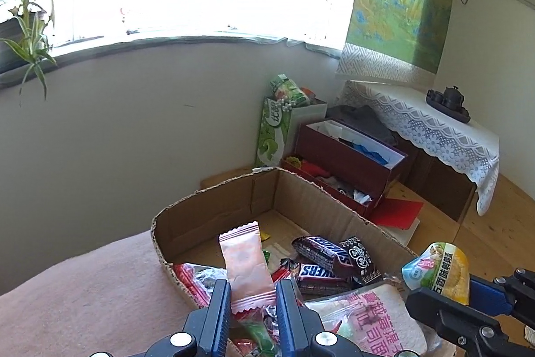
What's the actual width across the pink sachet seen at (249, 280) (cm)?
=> 1.9 cm
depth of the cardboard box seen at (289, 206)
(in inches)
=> 12.9 in
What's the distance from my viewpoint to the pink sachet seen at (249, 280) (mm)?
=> 127 mm
